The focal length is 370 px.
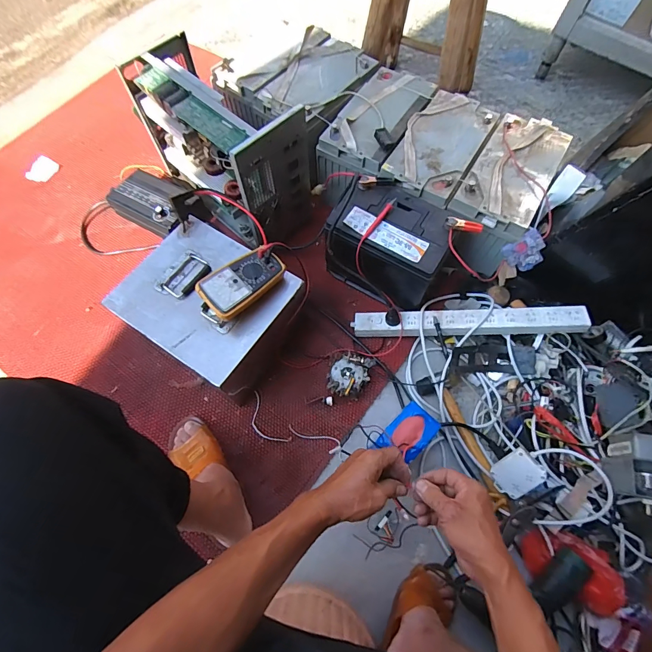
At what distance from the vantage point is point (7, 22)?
1.413 m

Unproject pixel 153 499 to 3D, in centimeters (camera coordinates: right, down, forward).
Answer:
(-21.4, 21.6, 46.4)

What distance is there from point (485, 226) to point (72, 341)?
976 millimetres

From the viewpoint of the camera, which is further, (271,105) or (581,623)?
(271,105)

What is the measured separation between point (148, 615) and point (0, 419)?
0.236 meters

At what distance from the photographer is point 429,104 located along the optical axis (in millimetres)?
902

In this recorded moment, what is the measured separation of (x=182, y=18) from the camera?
56.43 inches

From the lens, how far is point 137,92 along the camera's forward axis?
83.8 cm

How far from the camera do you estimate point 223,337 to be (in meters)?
0.703

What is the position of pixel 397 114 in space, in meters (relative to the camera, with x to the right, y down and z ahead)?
(0.170, -0.501, 0.886)

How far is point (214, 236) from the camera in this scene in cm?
79.3

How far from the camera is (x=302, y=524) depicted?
0.428 metres

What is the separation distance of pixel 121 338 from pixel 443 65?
41.74 inches

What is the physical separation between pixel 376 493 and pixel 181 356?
428 mm

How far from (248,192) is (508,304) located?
64.7 cm

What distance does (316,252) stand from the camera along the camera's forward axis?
97.3 centimetres

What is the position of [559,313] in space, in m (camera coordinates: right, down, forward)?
(0.492, -0.027, 0.787)

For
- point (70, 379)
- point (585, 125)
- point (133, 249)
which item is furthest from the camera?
point (585, 125)

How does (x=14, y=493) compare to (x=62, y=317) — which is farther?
(x=62, y=317)

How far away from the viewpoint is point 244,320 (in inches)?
28.46

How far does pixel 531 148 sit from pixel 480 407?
1.946 feet

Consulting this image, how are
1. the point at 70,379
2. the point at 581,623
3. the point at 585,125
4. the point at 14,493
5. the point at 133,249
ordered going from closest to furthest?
the point at 14,493 < the point at 581,623 < the point at 70,379 < the point at 133,249 < the point at 585,125

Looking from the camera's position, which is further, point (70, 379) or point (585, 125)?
point (585, 125)
